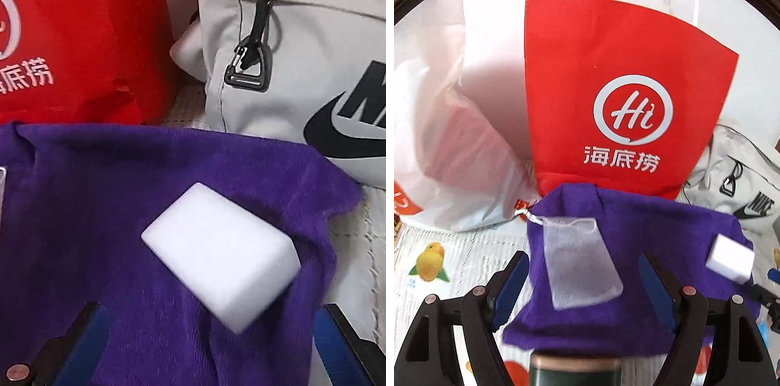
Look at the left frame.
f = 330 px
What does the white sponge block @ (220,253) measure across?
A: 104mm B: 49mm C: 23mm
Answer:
B
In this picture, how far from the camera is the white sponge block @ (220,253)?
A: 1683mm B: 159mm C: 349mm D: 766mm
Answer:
B
